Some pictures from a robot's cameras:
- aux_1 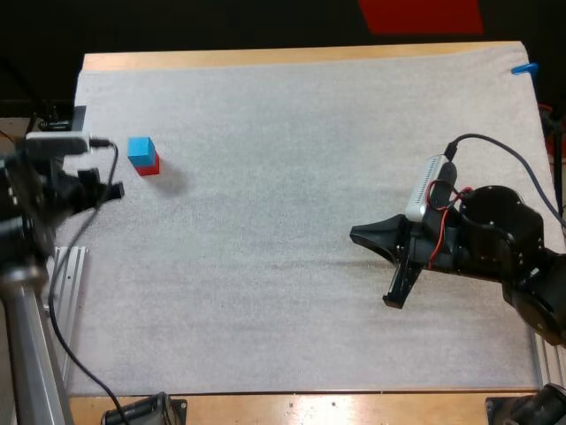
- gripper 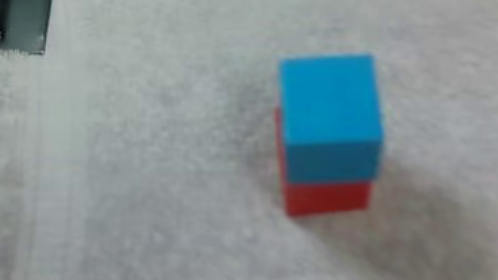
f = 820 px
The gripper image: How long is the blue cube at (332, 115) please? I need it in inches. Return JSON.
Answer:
{"value_in": 2.1}
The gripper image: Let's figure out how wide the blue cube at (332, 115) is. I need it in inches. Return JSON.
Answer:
{"value_in": 1.4}
